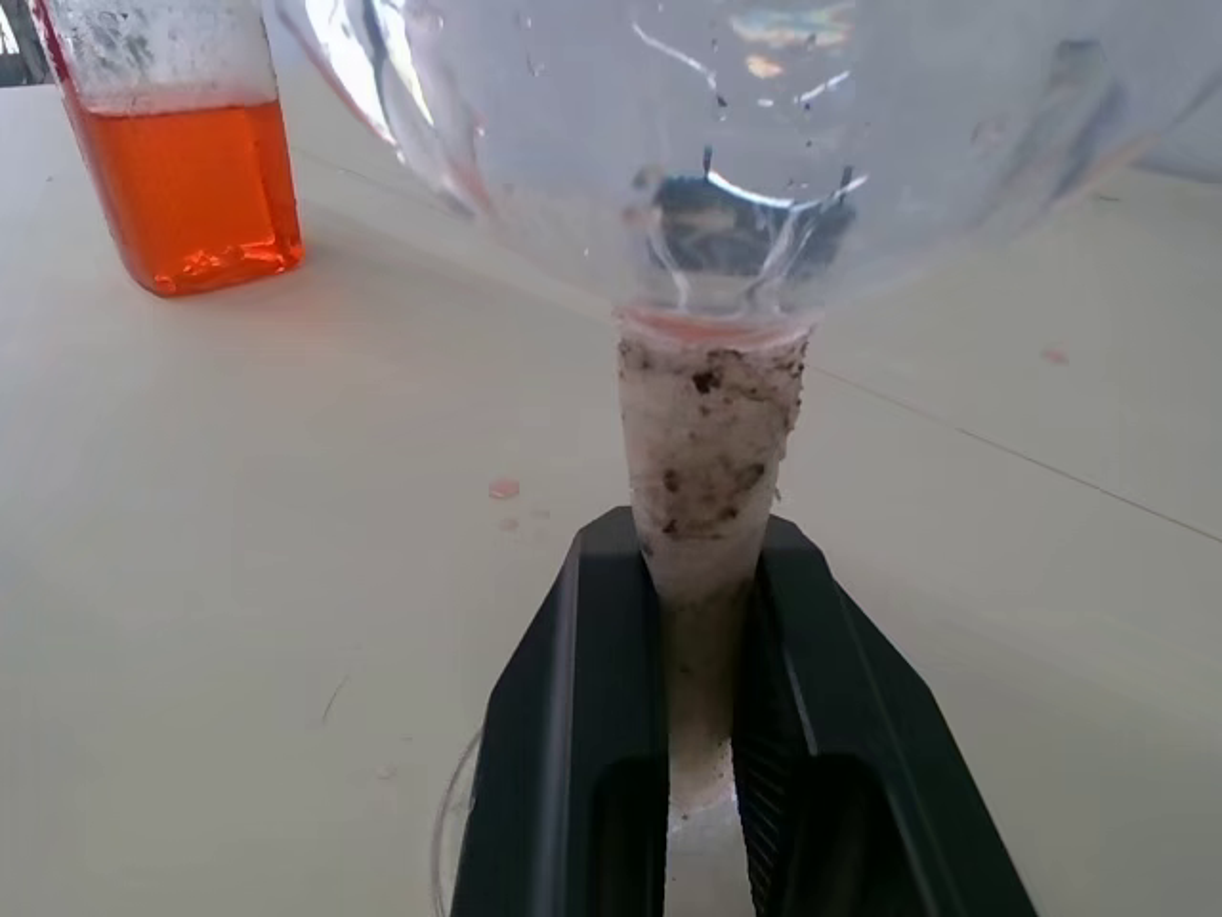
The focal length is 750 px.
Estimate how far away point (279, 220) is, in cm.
25.9
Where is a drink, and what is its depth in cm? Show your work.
Pixel: (197, 180)
Edge pixels: (177, 112), (204, 291)
Size in the image = √((204 − 177)² + (291 − 112)²) = 181 px
Real size ≈ 5.5 cm
Distance from the camera = focal length × real size ÷ size in the image = 750 × 5.5 ÷ 181 = 22.8 cm
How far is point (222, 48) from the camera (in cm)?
22.6
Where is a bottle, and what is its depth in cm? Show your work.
Pixel: (167, 81)
Edge pixels: (83, 155), (280, 107)
Size in the image = √((280 − 83)² + (155 − 107)²) = 203 px
Real size ≈ 6.1 cm
Distance from the camera = focal length × real size ÷ size in the image = 750 × 6.1 ÷ 203 = 22.5 cm
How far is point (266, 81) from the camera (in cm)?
24.1
